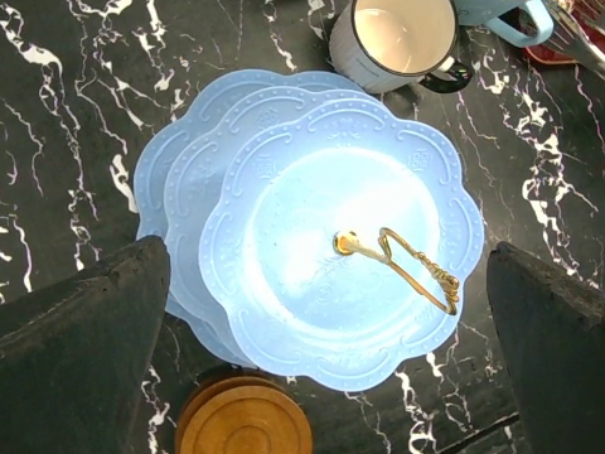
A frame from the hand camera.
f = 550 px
Any idea how wide the stand is (inches)? Answer in a sentence.
Measured across, the stand comes to 6.2 in.
Guess how far the stand is from the lens. (in inches) Answer in a sentence.
Relative to the camera, the stand sits at a depth of 11.8 in.
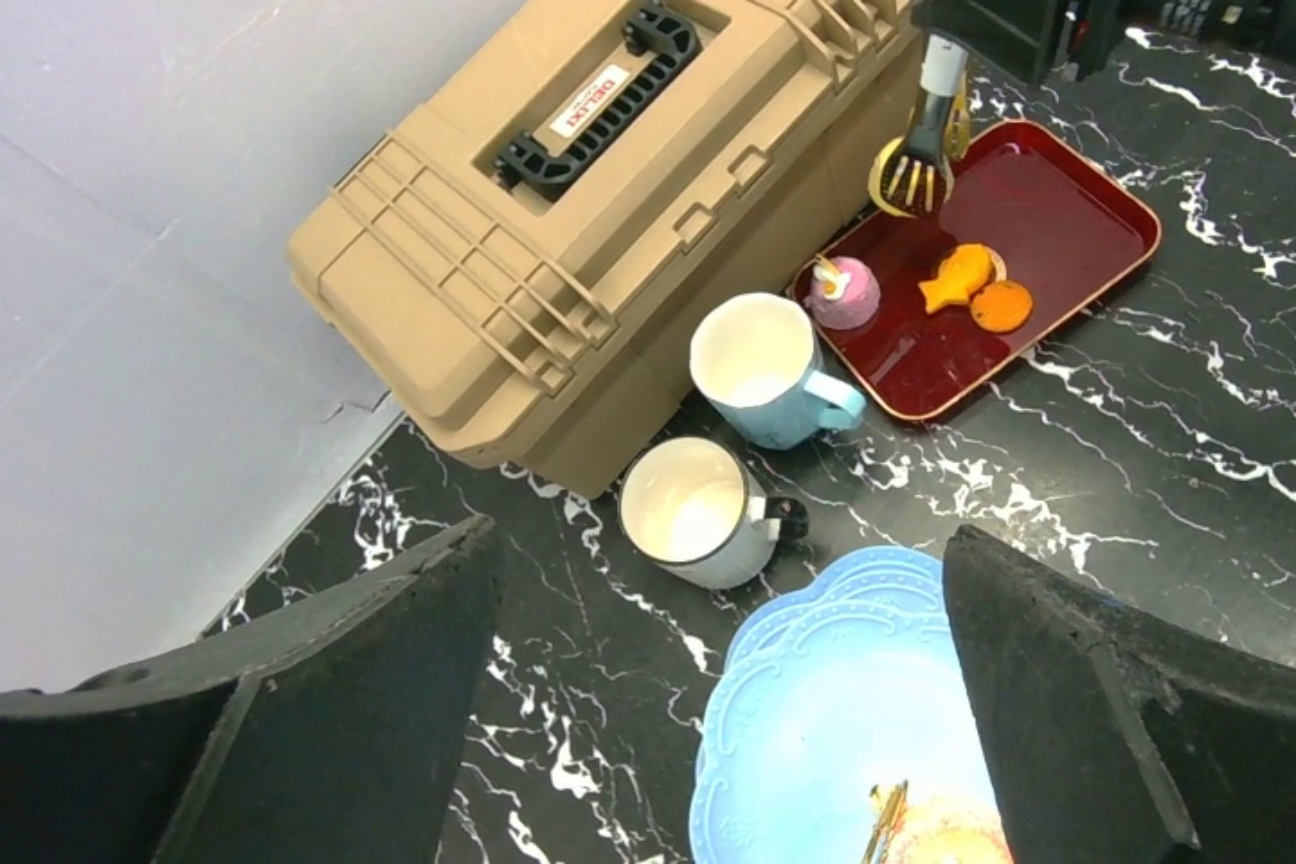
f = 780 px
Any idea how wide the white mug is (inches)? Answer in a sentence.
Measured across, the white mug comes to 4.5 in.
Guess how far the white mug is from the lens. (in inches) Answer in a sentence.
Relative to the camera, the white mug sits at a depth of 19.6 in.
